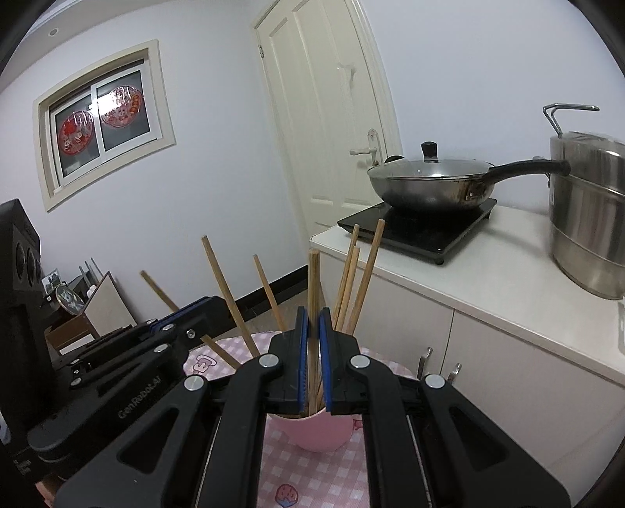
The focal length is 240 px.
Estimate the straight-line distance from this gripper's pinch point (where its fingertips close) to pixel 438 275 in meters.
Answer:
0.315

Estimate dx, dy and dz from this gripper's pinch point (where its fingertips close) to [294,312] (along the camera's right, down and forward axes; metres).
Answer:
(-0.117, 0.357, 1.500)

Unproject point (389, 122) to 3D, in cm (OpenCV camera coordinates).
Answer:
(29.2, -49.8, 77.7)

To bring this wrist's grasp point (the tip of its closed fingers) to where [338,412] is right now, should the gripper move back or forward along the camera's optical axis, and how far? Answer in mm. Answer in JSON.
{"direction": "back", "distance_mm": 62}

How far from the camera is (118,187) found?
1095mm

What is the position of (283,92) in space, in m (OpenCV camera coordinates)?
(-0.172, -0.999, 1.243)

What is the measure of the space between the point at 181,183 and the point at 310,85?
95.9 cm

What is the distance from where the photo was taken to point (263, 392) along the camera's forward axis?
2.62 inches

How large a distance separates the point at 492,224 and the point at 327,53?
0.995 meters

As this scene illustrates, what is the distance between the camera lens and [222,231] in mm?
1529

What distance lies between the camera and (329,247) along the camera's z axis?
0.560 m

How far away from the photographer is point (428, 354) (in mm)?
384

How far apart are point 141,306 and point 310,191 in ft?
4.559

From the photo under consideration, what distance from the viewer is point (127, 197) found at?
1.144 metres

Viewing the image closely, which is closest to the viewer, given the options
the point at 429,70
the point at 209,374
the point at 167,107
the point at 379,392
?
the point at 379,392

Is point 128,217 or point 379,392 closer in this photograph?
point 379,392

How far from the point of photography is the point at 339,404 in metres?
0.066

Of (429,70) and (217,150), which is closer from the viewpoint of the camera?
(429,70)

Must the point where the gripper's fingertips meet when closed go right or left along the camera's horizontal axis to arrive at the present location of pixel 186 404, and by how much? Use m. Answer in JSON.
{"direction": "left", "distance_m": 0.038}

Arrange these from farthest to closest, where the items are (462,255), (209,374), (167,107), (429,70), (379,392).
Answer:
(167,107) > (429,70) > (462,255) > (209,374) > (379,392)

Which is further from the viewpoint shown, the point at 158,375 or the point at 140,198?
the point at 140,198

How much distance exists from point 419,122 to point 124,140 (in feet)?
5.437

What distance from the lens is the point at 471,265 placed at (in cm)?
35.8

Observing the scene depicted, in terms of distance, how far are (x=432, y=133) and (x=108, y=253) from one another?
1.812 meters

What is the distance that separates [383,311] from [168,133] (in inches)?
60.14

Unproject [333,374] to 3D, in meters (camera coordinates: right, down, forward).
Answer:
(0.008, 0.041, 0.077)

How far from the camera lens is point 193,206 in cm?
138.8
